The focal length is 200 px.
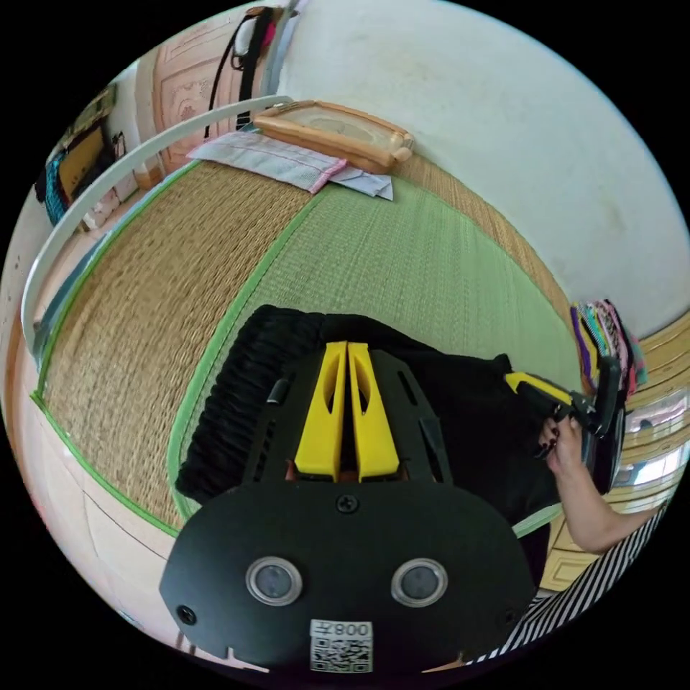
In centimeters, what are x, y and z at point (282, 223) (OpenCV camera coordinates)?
(-9.5, -18.5, 24.7)

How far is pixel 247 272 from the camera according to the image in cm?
21.3

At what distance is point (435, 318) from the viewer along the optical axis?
28.8cm

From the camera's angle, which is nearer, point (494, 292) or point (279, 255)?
point (279, 255)

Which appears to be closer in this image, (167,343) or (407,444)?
(407,444)

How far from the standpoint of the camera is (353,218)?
29.0 centimetres

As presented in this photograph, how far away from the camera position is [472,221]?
436 mm

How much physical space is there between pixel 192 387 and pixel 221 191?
0.310 m

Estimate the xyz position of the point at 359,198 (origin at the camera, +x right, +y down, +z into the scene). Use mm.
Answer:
(19, -282, 309)

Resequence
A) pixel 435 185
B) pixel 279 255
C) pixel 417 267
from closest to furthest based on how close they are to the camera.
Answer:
pixel 279 255, pixel 417 267, pixel 435 185

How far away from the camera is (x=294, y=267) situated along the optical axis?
0.233m

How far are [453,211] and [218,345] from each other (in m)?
0.590

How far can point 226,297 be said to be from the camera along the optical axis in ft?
0.647

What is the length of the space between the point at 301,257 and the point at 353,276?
0.073 m

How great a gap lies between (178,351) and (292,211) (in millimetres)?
249

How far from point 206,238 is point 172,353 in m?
0.159

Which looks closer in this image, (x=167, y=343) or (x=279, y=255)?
(x=167, y=343)

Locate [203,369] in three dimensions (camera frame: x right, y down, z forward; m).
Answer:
(-0.143, 0.016, 0.169)

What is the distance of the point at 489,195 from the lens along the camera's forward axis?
51.4cm

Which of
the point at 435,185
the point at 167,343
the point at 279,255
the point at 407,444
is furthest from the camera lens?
the point at 435,185

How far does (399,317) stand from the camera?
0.873ft

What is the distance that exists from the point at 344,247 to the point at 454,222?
0.339 meters

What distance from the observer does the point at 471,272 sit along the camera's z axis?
35.7 cm
